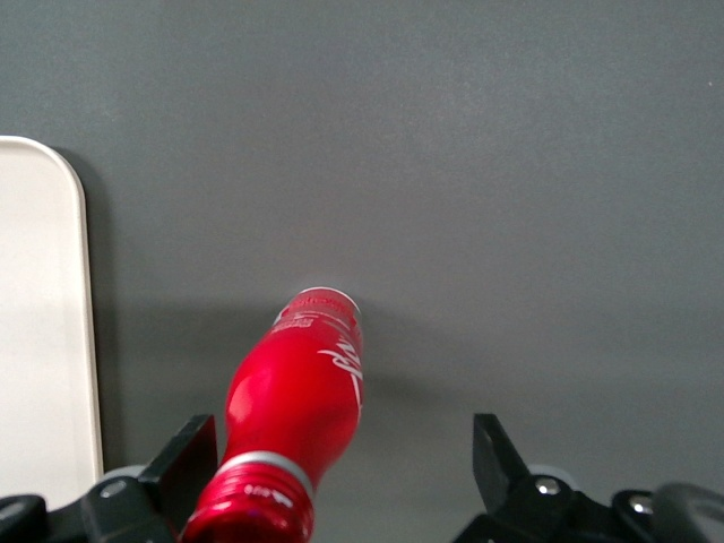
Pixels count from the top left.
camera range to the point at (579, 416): 28.6 cm
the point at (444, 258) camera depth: 26.9 cm
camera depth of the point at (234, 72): 25.1 cm
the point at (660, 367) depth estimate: 28.3 cm
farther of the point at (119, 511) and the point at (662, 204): The point at (662, 204)
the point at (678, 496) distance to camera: 8.7 cm
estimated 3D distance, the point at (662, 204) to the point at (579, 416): 14.6 cm
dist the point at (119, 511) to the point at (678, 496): 11.5 cm
